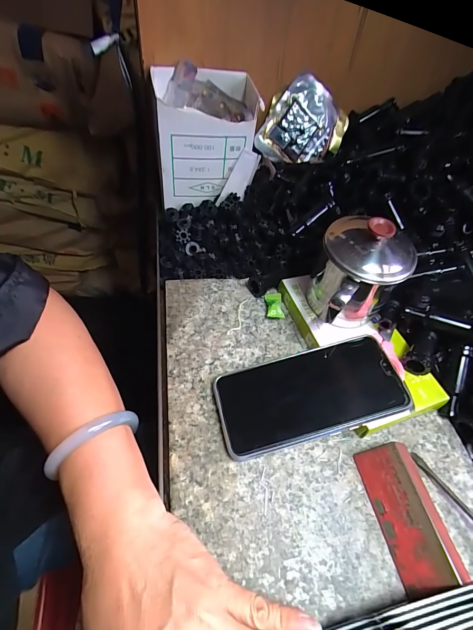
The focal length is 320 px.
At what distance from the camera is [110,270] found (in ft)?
4.097

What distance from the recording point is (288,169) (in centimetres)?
44.9

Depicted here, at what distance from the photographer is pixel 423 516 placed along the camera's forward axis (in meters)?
0.231

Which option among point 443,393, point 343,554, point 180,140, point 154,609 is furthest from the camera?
point 180,140

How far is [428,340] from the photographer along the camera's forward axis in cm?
31.7

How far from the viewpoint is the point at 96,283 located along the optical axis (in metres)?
1.273

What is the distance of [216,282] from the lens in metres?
0.379

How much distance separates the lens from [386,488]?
24.9 centimetres

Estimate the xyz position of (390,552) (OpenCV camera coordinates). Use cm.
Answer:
(11.1, 17.2, 23.4)

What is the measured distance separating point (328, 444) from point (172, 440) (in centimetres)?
13.1

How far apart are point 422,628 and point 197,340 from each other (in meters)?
0.258

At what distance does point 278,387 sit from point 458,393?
0.551ft

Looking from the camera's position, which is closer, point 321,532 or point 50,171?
point 321,532

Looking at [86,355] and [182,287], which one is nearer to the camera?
[86,355]

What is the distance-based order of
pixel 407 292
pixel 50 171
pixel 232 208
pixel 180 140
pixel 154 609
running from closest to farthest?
1. pixel 154 609
2. pixel 407 292
3. pixel 180 140
4. pixel 232 208
5. pixel 50 171

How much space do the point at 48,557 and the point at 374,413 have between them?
1.225 ft

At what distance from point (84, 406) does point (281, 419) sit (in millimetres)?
154

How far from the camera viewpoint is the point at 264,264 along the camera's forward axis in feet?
1.311

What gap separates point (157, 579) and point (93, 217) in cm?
100.9

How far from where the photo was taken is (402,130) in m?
0.423

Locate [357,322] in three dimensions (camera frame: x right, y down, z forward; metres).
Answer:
(0.127, 0.008, 0.339)

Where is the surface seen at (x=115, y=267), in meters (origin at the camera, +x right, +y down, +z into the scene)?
(-0.485, -0.190, 1.302)

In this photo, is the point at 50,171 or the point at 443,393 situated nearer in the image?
the point at 443,393
